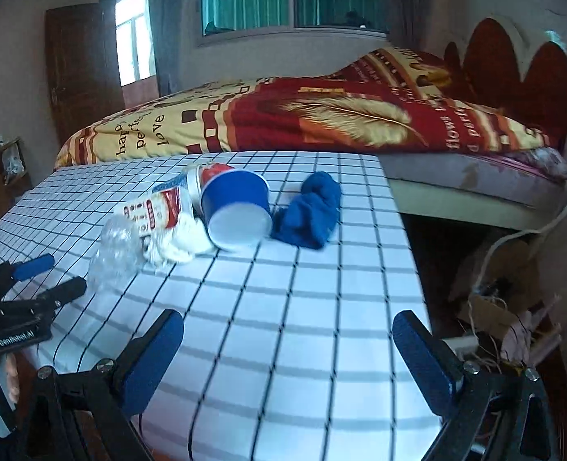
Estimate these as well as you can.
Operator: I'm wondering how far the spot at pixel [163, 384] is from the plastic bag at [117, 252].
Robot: ~151 mm
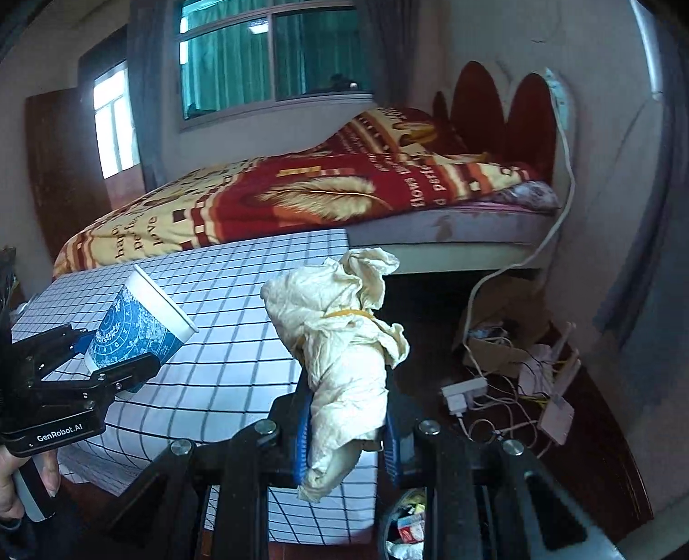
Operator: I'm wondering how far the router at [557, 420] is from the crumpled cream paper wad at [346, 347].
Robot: ~831 mm
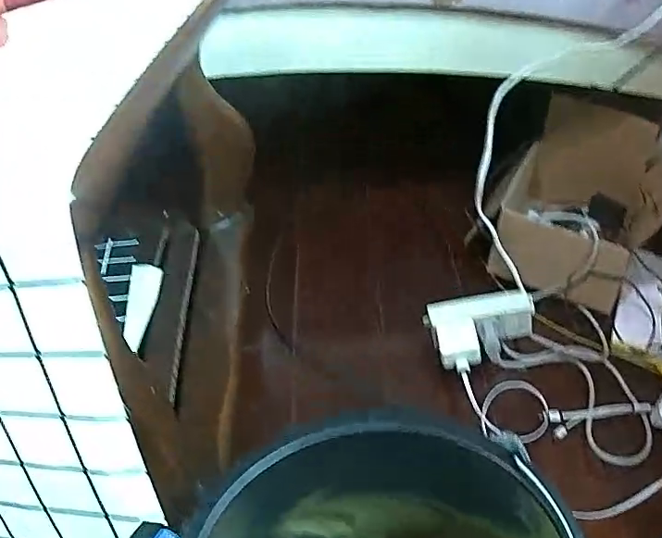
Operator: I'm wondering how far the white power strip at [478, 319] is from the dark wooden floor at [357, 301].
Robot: ~184 mm
